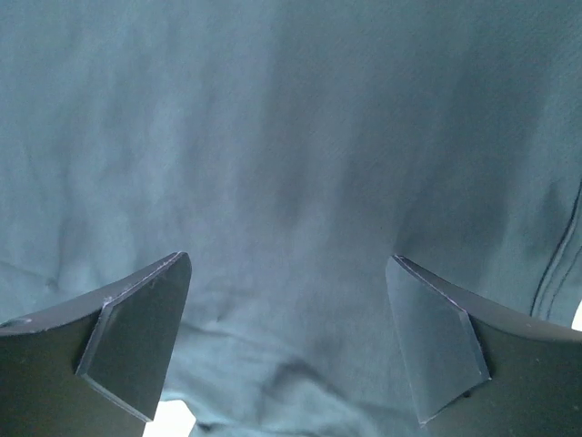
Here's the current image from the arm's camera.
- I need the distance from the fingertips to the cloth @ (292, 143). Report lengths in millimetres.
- Around 52mm
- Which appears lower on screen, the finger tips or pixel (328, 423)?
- Pixel (328, 423)
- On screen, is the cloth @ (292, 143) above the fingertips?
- Yes
